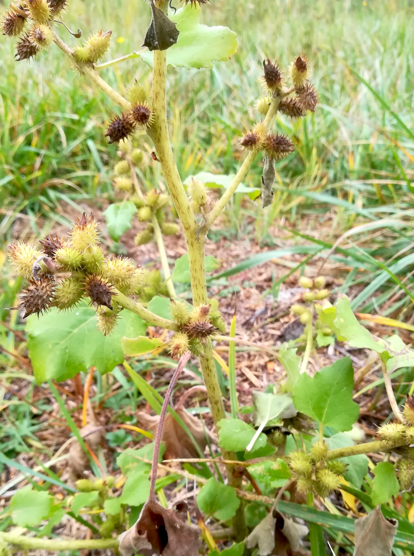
the main stem near (x=195, y=253) camera distance	31.2 centimeters
the reddish stem near (x=162, y=420) camera distance	27.8 centimeters
the point at (x=178, y=436) rearward offset from the point at (x=70, y=352)	6.4 centimeters
3D dist the reddish stem near (x=162, y=420) to the spiny bur near (x=84, y=232)	12.0 centimeters
the main stem near (x=195, y=253) distance from the point at (x=91, y=437)	27.7 centimeters
proximity winner the point at (x=91, y=437) vs the green leaf near (x=76, y=343)	the green leaf near (x=76, y=343)
the point at (x=178, y=436) / the green leaf near (x=76, y=343) distance	13.6 centimeters
the spiny bur near (x=84, y=232) depth from viewpoint	25.0 centimeters
